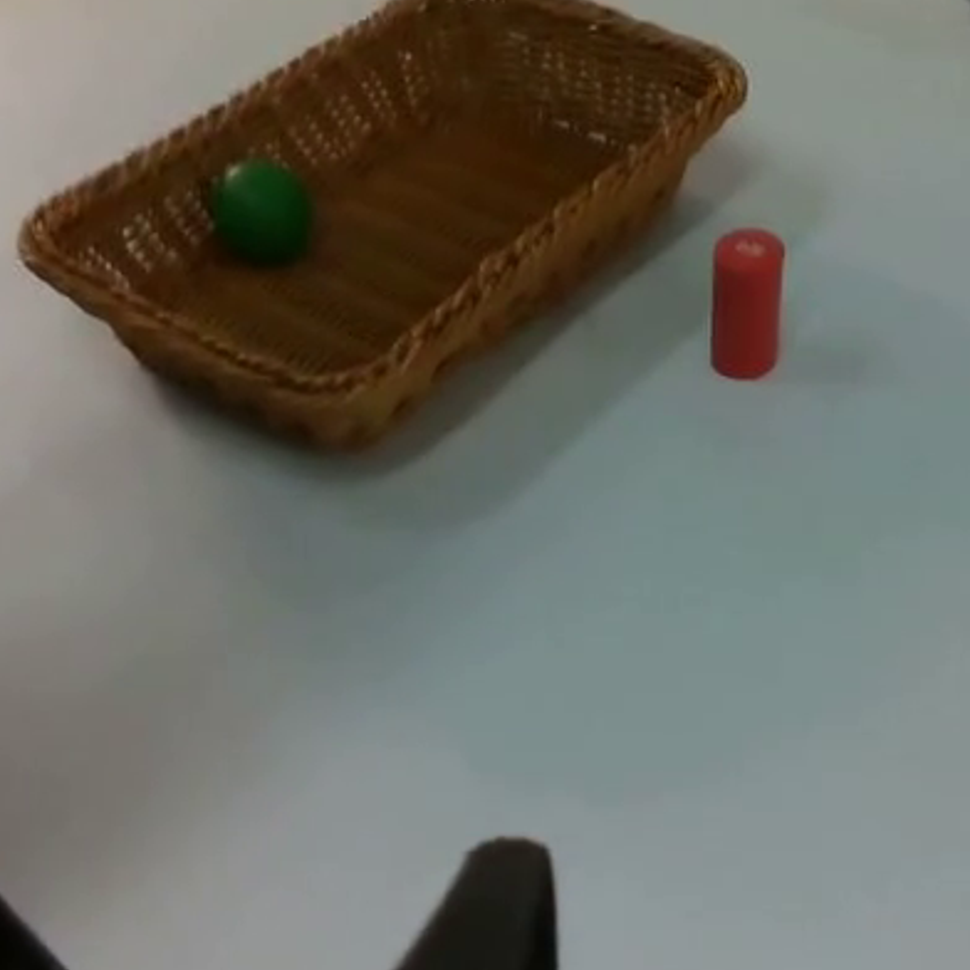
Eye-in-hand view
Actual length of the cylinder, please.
6.7 cm

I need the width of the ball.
4.4 cm

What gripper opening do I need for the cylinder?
2.9 cm

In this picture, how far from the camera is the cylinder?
62.4 cm

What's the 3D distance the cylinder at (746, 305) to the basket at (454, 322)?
12.2 cm

